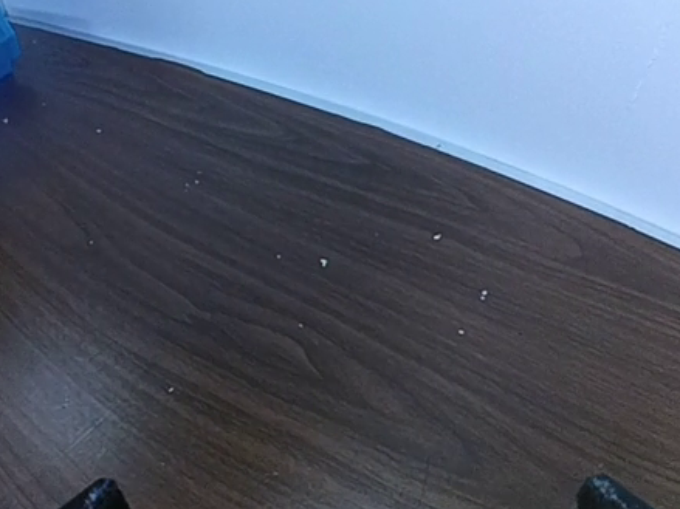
farther one between the surface at x=617, y=249 and the surface at x=335, y=407: surface at x=617, y=249
farther one between the surface at x=397, y=259 and the surface at x=242, y=28: surface at x=242, y=28
farther one between the surface at x=225, y=87 and the surface at x=152, y=231: surface at x=225, y=87
the surface at x=225, y=87 / the surface at x=397, y=259 distance (centimeters): 28
range the surface at x=665, y=8 to the surface at x=242, y=28 (centimeters): 41
the surface at x=665, y=8 observed depth (centimeters): 30
distance between the surface at x=335, y=407 and the surface at x=152, y=231 (centimeters): 20
